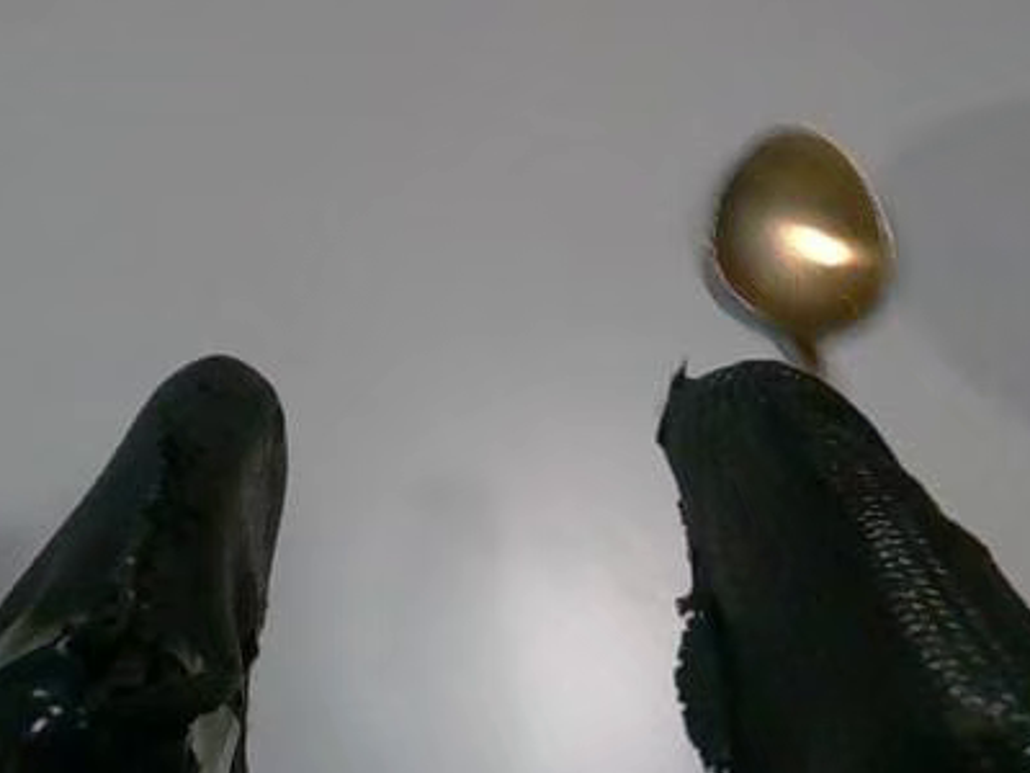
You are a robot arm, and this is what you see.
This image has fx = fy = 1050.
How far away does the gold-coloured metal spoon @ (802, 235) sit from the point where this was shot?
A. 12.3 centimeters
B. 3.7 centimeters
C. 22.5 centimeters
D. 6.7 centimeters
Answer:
C
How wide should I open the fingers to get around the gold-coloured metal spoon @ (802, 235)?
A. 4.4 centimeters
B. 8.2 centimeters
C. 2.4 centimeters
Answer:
A
